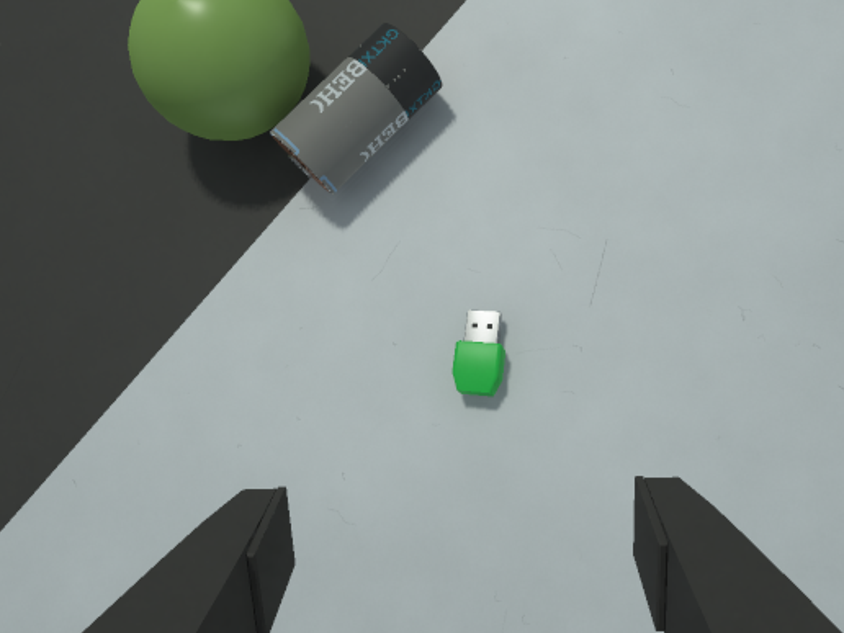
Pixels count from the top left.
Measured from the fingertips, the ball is 19.8 cm away.
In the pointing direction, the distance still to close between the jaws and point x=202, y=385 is 14.6 cm.
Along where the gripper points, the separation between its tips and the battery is 16.6 cm.
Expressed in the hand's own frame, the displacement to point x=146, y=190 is 13.9 cm left, 2.6 cm up and 20.1 cm forward.
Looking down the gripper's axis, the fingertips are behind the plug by 12.4 cm.
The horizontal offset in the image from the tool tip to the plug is 0.3 cm right.
